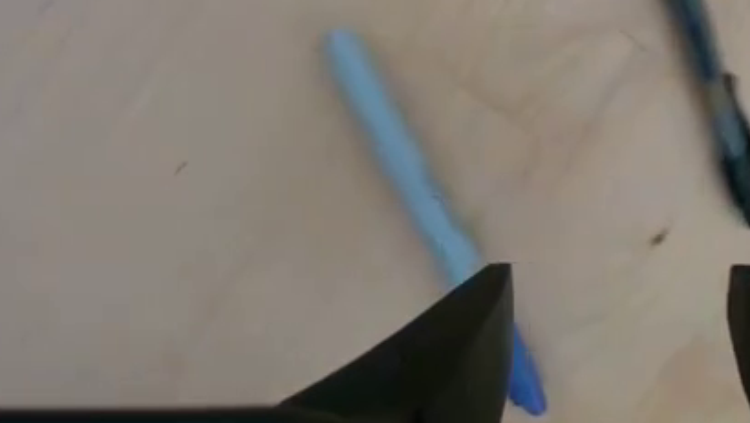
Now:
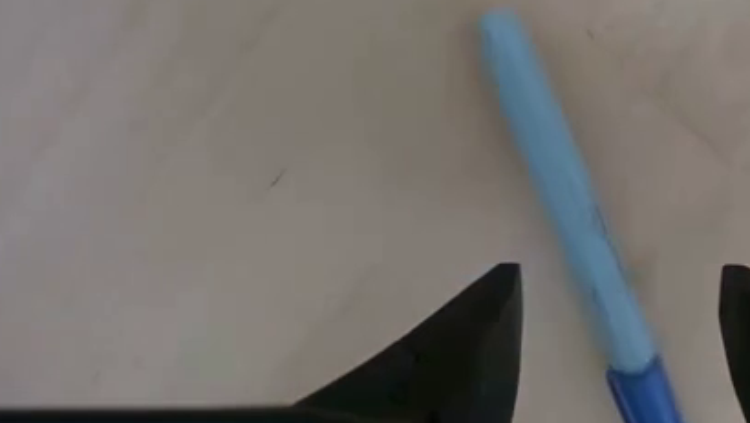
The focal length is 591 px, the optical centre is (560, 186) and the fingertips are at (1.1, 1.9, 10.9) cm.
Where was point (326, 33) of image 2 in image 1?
[208, 56]
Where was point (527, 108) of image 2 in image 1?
[366, 102]
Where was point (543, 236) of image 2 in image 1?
[388, 201]
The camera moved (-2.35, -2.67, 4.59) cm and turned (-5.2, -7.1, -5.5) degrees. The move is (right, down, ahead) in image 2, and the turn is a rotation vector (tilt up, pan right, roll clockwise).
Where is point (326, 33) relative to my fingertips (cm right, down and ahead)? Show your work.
In image 1: (208, 56)
Lens distortion: small
With the camera's turn undone = (208, 56) rotated by (5.2, 7.1, 5.5) degrees = (309, -20)
Disparity in y = -20 - 33 = -53 px
Pixels from centre = -20 - 186 = -206 px
Depth = (focal length * move down - pixels from centre * move ahead) / disparity = (591 * (-2.67) - (-206) * 4.59) / (-53) = (-1577.97 - (-945.54)) / (-53) = -632.43 / (-53) = 11.9 cm
Right of the camera = (x - centre x) * depth / focal length = (326 - 560) * 11.9 / 591 = -4.7 cm
Down from the camera = (y - centre y) * depth / focal length = (33 - 186) * 11.9 / 591 = -3.1 cm
From the fingertips = (right, down, depth) - fingertips = (-4.7, -3.1, 11.9) - (1.1, 1.9, 10.9) = (-5.8, -5.0, 1.0) cm
If I closed now, would that point be between the fingertips? no
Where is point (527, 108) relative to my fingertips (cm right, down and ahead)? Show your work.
In image 1: (366, 102)
Lens distortion: small
With the camera's turn undone = (366, 102) rotated by (5.2, 7.1, 5.5) degrees = (453, 35)
Disparity in x = 453 - 527 = -74 px
Pixels from centre = 453 - 560 = -107 px
Depth = (focal length * move right - pixels from centre * move ahead) / disparity = (591 * (-2.35) - (-107) * 4.59) / (-74) = (-1388.85 - (-491.13)) / (-74) = -897.72 / (-74) = 12.1 cm
Right of the camera = (x - centre x) * depth / focal length = (527 - 560) * 12.1 / 591 = -0.7 cm
Down from the camera = (y - centre y) * depth / focal length = (108 - 186) * 12.1 / 591 = -1.6 cm
From the fingertips = (right, down, depth) - fingertips = (-0.7, -1.6, 12.1) - (1.1, 1.9, 10.9) = (-1.8, -3.5, 1.2) cm
If I closed now, would that point be between the fingertips? no
